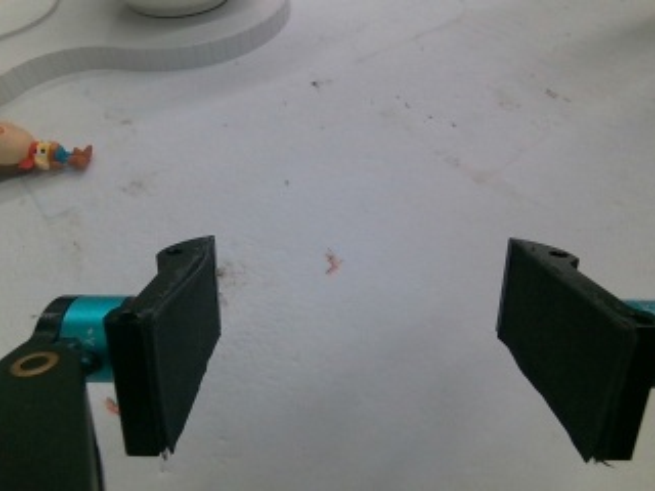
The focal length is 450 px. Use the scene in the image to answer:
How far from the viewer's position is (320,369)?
163mm

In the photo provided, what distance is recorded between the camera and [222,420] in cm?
15.0

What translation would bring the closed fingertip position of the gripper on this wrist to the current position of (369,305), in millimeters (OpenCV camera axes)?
(10, 17, 67)

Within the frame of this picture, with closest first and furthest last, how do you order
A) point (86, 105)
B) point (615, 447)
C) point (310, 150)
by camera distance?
point (615, 447) → point (310, 150) → point (86, 105)

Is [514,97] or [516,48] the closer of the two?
[514,97]

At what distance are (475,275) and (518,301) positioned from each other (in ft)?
0.319

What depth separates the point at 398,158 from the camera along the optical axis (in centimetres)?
24.1

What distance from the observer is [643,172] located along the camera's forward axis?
23.8cm

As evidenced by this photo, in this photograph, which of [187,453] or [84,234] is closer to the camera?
[187,453]

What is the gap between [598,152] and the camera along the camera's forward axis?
249mm

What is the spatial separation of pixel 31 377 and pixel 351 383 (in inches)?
4.53

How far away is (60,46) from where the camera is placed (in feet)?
0.919

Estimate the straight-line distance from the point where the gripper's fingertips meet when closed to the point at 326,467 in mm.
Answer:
70

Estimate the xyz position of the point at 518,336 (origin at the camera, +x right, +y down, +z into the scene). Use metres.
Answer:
(0.042, 0.020, 0.098)

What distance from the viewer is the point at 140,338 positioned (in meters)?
0.068

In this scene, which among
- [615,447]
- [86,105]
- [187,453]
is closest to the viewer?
[615,447]

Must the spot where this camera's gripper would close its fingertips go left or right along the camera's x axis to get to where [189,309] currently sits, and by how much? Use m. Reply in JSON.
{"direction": "left", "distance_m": 0.033}

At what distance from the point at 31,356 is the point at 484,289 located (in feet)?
0.538

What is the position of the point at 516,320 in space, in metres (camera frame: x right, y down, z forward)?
(0.042, 0.016, 0.099)

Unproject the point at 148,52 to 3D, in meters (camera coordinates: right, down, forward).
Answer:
(-0.116, -0.125, 0.283)

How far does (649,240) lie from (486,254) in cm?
7.9

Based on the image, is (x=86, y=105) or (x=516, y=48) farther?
(x=516, y=48)

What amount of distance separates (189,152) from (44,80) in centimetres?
12.4

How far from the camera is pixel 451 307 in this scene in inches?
7.15

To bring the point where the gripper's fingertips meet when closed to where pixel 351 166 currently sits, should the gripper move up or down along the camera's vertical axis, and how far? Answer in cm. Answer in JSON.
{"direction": "up", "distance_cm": 4.9}

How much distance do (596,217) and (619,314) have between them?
0.169m

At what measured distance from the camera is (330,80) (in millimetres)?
291
